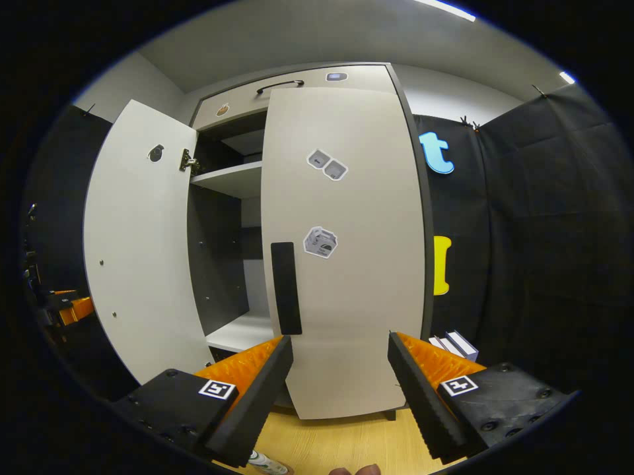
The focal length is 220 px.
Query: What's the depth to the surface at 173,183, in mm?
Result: ~356 millimetres
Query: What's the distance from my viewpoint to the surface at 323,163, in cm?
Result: ~32 centimetres
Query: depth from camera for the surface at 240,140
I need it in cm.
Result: ~53 centimetres
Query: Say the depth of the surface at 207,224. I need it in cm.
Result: ~49 centimetres
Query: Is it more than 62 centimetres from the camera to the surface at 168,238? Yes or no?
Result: no
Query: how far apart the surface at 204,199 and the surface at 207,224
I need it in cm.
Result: ~7 centimetres
